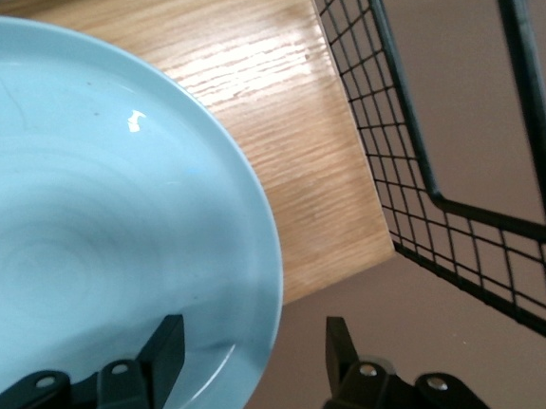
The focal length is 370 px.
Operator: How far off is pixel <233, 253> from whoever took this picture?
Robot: It's roughly 0.151 m from the lens.
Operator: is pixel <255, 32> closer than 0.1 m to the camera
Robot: no
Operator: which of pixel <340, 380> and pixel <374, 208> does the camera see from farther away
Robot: Pixel <374, 208> is farther.
